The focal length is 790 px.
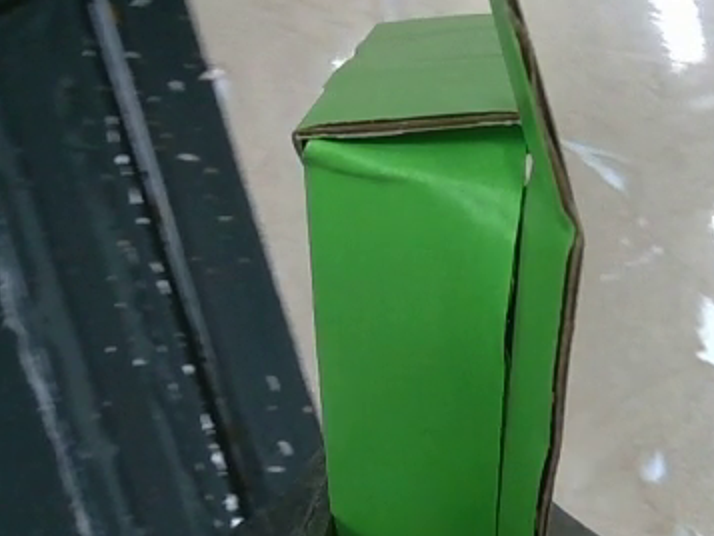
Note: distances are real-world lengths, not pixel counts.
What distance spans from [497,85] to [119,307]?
240 mm

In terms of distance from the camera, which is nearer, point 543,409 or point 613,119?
point 543,409

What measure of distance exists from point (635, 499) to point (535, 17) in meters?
0.161

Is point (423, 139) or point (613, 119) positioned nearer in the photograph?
point (423, 139)

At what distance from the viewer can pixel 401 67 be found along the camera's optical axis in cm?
10.8

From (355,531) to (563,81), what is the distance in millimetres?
199

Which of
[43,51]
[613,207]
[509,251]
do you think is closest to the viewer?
[509,251]

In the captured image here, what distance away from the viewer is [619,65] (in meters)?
0.251

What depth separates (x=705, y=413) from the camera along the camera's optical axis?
0.242 metres

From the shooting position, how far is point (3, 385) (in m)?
0.315

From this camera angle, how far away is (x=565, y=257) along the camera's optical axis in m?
0.075

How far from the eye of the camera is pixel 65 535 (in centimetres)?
30.7

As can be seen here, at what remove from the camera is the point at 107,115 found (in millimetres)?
305

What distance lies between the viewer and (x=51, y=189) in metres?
0.311

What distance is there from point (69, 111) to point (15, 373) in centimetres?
10.2

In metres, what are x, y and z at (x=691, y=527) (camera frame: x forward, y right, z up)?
(0.243, 0.110, -0.085)

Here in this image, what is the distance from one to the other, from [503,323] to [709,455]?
198 mm

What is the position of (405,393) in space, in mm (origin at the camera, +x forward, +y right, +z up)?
(88, 5, -14)

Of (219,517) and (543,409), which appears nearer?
(543,409)

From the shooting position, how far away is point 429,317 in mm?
83

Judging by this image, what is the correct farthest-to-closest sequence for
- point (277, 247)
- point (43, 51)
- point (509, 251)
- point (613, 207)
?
point (43, 51), point (277, 247), point (613, 207), point (509, 251)

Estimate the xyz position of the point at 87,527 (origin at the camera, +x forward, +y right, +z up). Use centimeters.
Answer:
(30.5, -10.5, -10.1)

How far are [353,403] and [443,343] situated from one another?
0.015m
